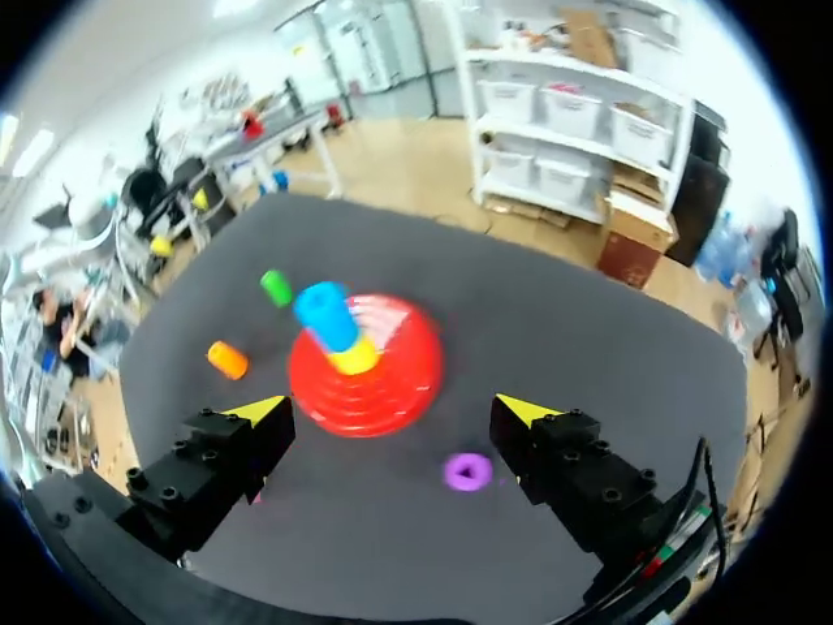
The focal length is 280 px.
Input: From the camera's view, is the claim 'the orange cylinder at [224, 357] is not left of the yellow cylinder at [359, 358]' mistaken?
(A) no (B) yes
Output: (B)
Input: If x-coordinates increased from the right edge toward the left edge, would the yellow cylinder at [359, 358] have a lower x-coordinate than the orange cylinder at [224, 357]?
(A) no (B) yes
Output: (B)
